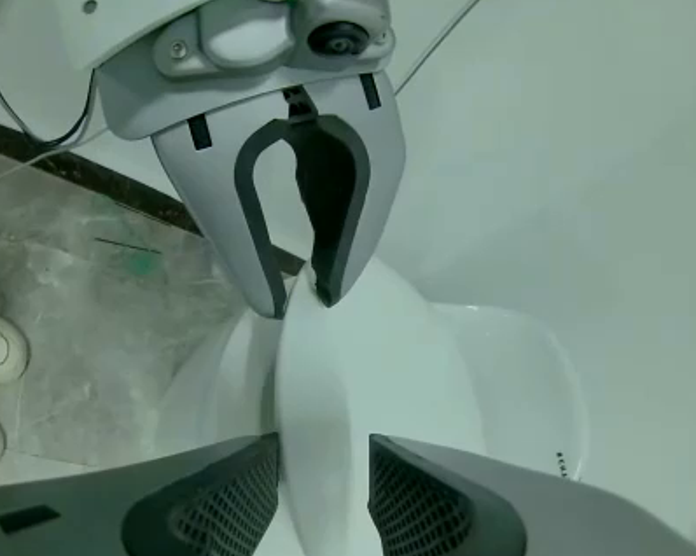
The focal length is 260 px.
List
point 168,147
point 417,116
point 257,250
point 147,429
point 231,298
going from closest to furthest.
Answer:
point 168,147 → point 257,250 → point 147,429 → point 417,116 → point 231,298

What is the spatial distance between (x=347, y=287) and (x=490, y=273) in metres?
0.863

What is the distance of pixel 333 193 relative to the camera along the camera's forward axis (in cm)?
12.5

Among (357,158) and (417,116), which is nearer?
(357,158)

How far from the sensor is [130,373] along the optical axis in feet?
1.373

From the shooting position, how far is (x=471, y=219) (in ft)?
2.628

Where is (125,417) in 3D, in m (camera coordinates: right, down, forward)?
(-0.441, 0.267, 0.375)

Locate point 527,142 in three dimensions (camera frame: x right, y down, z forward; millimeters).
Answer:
(461, -356, 590)

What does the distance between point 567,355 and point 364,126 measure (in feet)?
1.786

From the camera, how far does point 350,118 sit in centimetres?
9.6

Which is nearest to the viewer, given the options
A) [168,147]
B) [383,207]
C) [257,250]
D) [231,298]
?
[168,147]

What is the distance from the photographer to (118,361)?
409 millimetres

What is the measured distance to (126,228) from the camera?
0.534 meters

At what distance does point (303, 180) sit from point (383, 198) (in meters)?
0.051

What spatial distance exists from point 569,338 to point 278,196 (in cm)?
89.0

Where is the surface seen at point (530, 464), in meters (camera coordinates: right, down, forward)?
(0.315, 0.300, 0.334)

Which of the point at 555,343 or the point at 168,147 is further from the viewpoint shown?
the point at 555,343

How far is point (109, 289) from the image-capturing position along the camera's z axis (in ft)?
1.479

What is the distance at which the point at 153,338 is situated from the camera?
1.587 ft

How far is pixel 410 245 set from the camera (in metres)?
0.878

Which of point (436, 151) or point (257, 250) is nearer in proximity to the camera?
point (257, 250)

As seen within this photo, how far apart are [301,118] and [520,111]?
26.94 inches

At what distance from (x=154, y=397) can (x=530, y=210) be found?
1.161m
